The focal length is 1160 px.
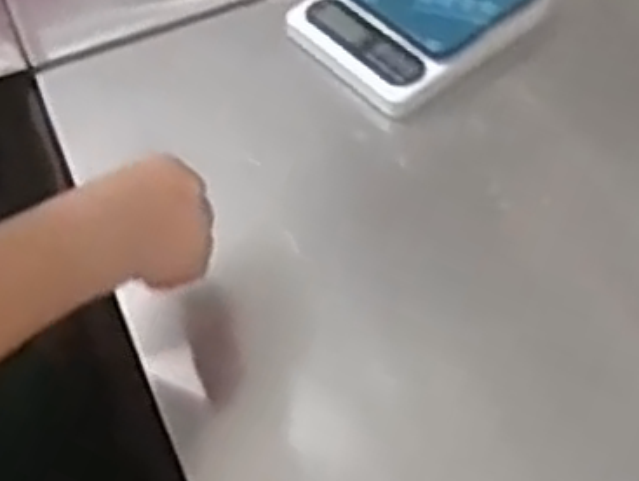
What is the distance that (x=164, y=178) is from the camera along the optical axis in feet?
2.268

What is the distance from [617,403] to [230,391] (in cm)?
25.7

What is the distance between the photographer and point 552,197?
0.816 m

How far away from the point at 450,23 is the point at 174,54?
8.59 inches

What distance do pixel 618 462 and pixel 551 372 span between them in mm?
70

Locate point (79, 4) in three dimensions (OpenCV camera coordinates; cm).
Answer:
(-19.8, -19.5, 94.5)

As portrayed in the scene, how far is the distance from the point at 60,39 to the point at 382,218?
0.313 metres

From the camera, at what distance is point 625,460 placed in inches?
28.83

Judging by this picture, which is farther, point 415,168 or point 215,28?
point 215,28

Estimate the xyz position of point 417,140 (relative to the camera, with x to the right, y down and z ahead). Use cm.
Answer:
(7.1, -7.3, 84.7)

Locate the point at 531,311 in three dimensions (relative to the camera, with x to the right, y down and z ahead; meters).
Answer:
(0.141, 0.046, 0.783)

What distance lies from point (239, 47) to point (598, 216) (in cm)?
30.6

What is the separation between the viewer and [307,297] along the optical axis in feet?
2.634

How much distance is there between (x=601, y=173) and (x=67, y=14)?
444mm

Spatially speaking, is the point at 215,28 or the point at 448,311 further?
the point at 215,28

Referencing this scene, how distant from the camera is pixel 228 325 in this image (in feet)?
2.673

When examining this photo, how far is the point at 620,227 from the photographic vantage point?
31.57 inches

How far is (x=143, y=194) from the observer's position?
671 mm

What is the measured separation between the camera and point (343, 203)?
82.8 centimetres

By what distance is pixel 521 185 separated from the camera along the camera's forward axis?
823 mm
